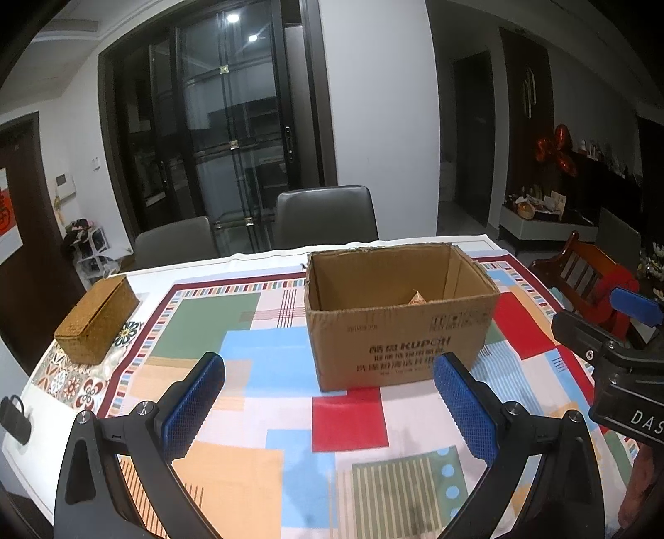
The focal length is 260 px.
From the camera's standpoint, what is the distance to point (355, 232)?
3.084 feet

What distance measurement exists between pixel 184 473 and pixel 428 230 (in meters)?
1.593

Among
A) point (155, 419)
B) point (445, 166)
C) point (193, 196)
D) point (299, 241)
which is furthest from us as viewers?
point (445, 166)

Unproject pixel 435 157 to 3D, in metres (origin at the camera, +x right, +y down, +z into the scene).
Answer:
(0.595, -0.698, 1.219)

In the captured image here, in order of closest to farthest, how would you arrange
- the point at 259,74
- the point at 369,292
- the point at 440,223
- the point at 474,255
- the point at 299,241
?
the point at 369,292
the point at 474,255
the point at 299,241
the point at 259,74
the point at 440,223

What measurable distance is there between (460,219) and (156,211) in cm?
321.7

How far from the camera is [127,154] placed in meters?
1.278

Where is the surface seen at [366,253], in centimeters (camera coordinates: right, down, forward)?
(5.7, -4.3, 38.2)

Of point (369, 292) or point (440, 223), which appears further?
point (440, 223)

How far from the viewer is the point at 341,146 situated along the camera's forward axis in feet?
3.979

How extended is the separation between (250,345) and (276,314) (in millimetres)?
93

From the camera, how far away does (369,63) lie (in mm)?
939

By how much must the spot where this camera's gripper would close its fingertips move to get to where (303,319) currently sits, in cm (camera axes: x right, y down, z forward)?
(-4.9, 3.7, 35.5)

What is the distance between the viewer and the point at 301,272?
0.632m

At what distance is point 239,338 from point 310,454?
0.859 ft

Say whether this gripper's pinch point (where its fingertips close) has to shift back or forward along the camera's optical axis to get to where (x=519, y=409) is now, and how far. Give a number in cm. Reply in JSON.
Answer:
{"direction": "back", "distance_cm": 7.1}

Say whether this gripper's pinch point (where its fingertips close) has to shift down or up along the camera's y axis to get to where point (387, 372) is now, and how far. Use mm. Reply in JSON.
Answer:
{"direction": "down", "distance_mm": 86}

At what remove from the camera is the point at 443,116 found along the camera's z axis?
273.8cm

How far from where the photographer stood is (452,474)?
0.214 meters

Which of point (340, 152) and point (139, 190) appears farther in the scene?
point (139, 190)

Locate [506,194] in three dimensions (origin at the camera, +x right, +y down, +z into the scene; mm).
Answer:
(1779, -874, 1994)

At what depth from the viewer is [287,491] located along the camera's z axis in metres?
0.223

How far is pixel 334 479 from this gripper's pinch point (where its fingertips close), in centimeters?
22.4

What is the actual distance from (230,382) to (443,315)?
1.073 feet

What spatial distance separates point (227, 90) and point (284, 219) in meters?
0.985

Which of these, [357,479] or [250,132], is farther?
[250,132]

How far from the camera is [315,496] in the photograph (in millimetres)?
216
